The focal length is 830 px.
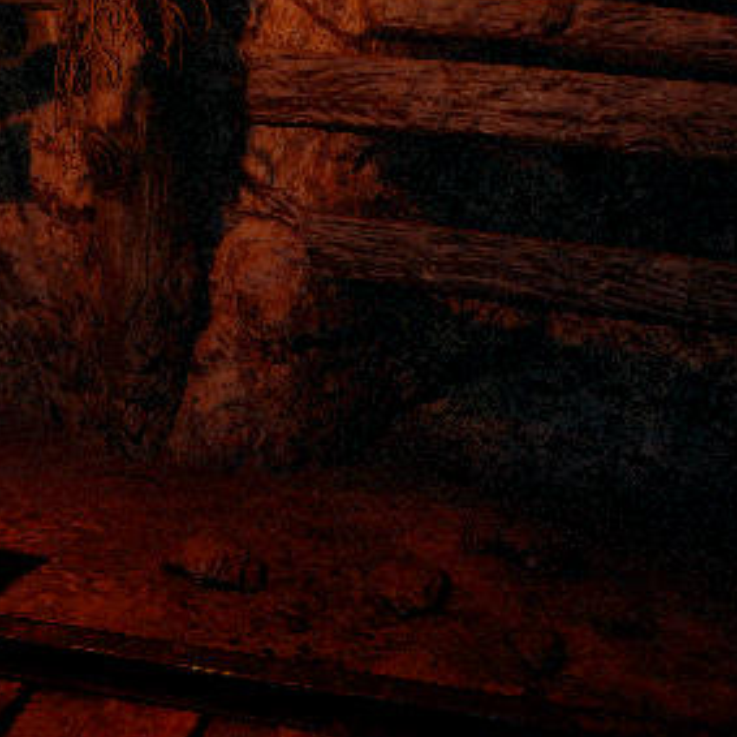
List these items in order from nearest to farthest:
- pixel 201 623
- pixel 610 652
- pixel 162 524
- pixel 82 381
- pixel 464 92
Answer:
pixel 201 623 → pixel 610 652 → pixel 162 524 → pixel 464 92 → pixel 82 381

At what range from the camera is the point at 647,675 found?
7.88 feet

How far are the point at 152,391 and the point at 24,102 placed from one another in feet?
4.61

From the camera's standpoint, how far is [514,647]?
94.5 inches

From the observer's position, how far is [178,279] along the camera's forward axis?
320 cm

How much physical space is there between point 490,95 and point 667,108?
1.94 ft

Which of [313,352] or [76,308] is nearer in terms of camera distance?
[313,352]

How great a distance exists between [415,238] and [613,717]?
2.04m

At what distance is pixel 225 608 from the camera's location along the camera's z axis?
227cm

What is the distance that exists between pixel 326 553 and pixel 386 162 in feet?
5.05

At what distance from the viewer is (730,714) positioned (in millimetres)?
2260

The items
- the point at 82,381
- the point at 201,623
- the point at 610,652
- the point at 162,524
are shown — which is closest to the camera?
the point at 201,623

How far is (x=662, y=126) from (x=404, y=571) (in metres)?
1.77

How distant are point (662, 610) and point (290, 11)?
2458 mm

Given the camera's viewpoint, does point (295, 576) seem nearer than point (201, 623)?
No

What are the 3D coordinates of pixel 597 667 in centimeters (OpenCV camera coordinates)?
(69, 91, 241)

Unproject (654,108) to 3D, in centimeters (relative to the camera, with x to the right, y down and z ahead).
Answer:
(96, -83, 311)

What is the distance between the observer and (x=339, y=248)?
10.9 ft

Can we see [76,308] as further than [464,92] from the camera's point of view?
Yes

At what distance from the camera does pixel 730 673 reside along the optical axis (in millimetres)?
2466

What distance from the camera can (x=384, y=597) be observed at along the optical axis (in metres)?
2.45

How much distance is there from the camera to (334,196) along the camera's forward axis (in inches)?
132

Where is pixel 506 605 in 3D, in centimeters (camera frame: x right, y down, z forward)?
(46, 79, 268)
